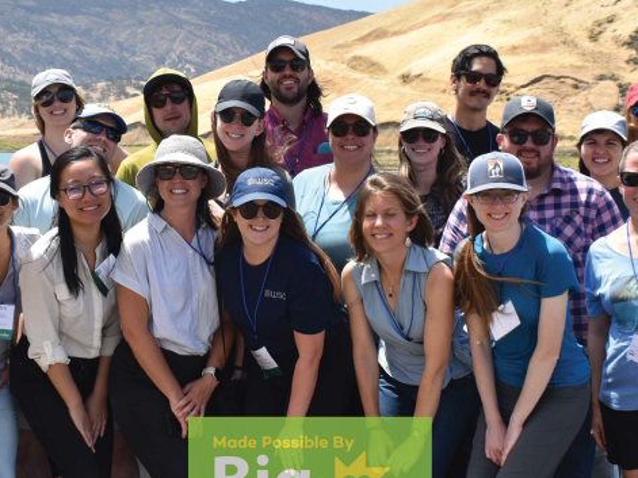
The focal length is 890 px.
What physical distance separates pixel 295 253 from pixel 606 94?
2857 inches

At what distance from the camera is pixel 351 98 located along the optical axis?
4.36m

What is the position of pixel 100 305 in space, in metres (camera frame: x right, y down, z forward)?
(-0.97, 0.30, 3.89)

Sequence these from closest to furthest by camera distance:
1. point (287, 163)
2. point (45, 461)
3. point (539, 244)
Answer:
point (539, 244)
point (45, 461)
point (287, 163)

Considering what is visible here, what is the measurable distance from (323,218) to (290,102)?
3.61 feet

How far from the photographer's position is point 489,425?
145 inches

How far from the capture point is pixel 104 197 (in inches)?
153

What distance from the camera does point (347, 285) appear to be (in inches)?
151

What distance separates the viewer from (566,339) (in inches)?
148

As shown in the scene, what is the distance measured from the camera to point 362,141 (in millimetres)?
4370

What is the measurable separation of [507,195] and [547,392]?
0.83 m

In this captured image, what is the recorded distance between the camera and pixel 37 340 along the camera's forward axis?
150 inches

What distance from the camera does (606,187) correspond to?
4.84 metres

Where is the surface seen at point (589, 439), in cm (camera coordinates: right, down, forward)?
(124, 92, 411)

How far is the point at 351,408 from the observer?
13.5 ft

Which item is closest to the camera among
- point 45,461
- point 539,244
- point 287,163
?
point 539,244

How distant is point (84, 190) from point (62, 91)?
1.41 m

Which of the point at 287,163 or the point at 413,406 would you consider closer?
the point at 413,406

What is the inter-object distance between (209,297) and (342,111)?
1.16 metres

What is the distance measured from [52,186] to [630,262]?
8.25ft

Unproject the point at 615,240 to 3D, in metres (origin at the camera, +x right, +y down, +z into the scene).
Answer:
(1.28, 0.01, 3.92)

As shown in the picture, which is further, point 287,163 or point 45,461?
point 287,163

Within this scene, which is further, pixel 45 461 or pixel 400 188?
pixel 45 461
